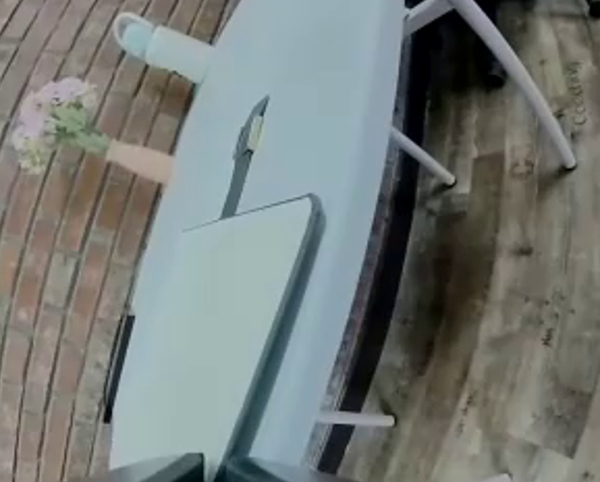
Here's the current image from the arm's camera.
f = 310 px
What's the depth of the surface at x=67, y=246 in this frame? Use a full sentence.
The surface at x=67, y=246 has a depth from the camera of 0.522 metres.
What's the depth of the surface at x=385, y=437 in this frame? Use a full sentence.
The surface at x=385, y=437 has a depth from the camera of 0.785 metres.
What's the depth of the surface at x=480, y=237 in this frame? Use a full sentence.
The surface at x=480, y=237 has a depth from the camera of 0.825 metres.
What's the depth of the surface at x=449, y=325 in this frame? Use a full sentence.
The surface at x=449, y=325 has a depth from the camera of 0.801 metres.
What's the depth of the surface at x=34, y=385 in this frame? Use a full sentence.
The surface at x=34, y=385 has a depth from the camera of 0.447 metres.
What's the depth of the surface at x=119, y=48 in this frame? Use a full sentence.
The surface at x=119, y=48 has a depth from the camera of 0.612 metres.
